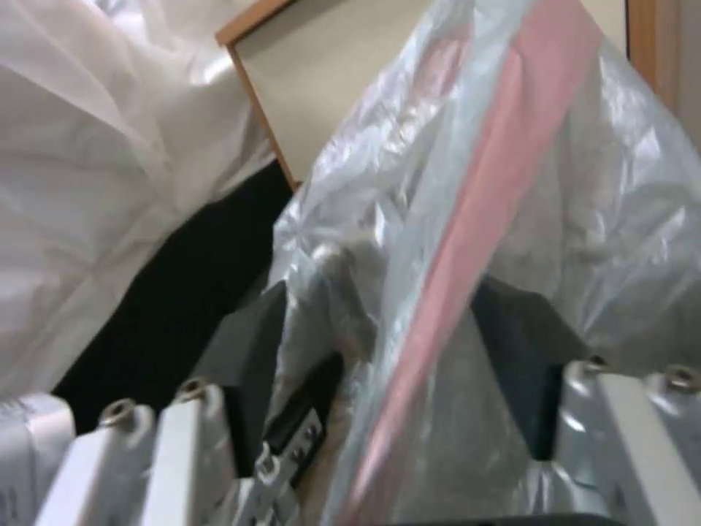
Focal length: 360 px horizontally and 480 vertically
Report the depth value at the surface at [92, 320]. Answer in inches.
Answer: about 14.4 in
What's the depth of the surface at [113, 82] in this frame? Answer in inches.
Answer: about 12.6 in
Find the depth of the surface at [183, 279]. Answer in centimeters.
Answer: about 47.5 cm
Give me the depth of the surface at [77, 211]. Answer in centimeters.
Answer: about 33.8 cm
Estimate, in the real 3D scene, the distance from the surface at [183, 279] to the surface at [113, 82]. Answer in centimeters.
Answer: about 20.9 cm
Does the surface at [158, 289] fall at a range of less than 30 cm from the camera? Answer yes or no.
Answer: no
